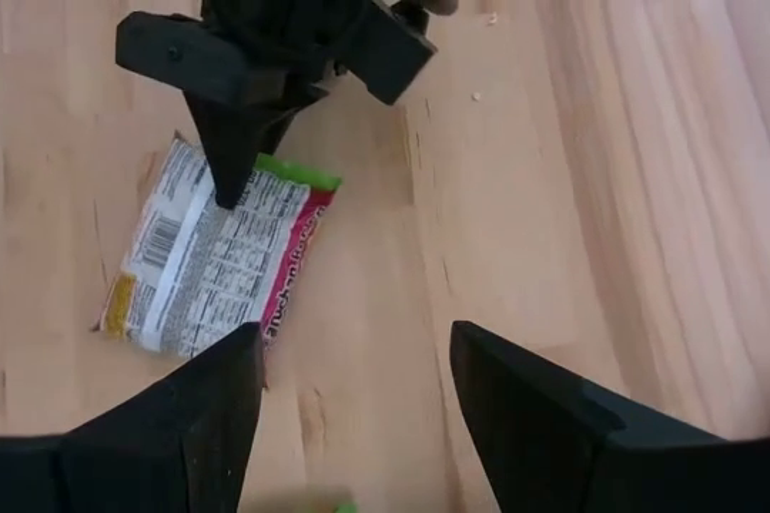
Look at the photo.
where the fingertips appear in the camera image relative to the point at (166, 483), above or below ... Above
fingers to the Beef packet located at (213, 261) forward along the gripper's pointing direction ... 15.0 centimetres
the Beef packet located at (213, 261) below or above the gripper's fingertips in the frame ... Above
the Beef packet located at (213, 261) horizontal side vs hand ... Left
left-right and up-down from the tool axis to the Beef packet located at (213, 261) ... 7.1 centimetres left; 3.7 centimetres down
